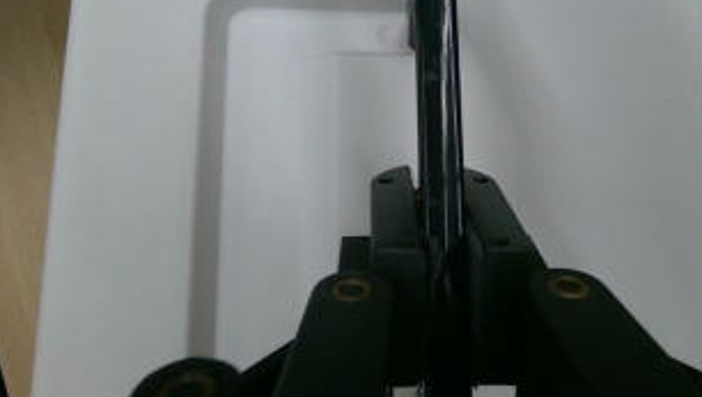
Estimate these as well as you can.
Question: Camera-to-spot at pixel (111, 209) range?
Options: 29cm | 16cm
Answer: 16cm

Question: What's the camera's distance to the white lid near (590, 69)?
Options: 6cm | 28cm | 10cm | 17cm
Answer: 17cm

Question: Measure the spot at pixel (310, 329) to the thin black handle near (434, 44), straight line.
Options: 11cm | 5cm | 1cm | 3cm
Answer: 5cm

